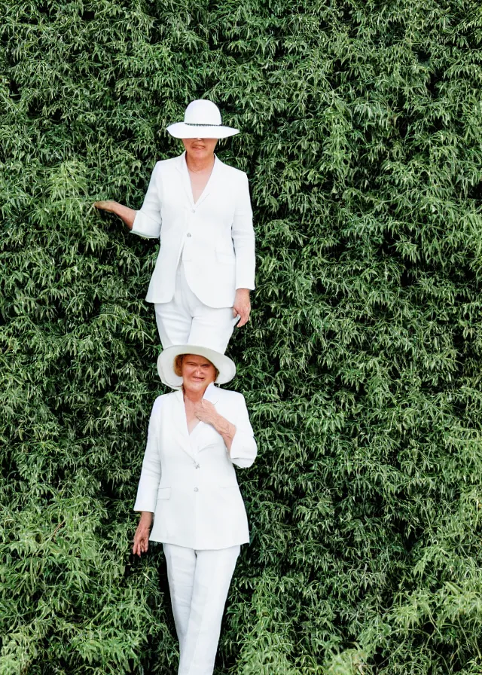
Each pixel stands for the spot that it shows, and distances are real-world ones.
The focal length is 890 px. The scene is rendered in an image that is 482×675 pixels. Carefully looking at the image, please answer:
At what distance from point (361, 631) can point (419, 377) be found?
1.79 meters

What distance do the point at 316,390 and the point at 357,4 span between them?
2968mm

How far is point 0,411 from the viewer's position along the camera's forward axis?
6.09 m

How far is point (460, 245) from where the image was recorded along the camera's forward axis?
6512mm

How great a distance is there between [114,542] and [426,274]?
294 centimetres

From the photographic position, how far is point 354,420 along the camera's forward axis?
629 cm

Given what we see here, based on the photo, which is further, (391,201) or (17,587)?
(391,201)

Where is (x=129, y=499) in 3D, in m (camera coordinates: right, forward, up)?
(-0.76, 6.10, -1.11)

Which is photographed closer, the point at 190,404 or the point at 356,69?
the point at 190,404

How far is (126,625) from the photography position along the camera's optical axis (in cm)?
556

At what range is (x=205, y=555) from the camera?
540cm

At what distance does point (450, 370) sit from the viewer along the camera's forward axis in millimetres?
6426

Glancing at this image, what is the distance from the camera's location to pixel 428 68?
263 inches

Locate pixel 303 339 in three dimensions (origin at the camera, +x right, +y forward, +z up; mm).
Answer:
(448, 6340, -13)

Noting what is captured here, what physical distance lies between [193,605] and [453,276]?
3041 mm

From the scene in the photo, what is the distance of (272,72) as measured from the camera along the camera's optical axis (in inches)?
258

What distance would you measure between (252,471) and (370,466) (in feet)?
2.67

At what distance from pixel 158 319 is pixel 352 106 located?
2.19 m

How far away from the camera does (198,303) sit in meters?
5.71

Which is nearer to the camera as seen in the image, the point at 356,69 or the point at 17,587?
the point at 17,587

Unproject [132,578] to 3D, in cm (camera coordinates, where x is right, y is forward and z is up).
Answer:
(-71, 578, -156)
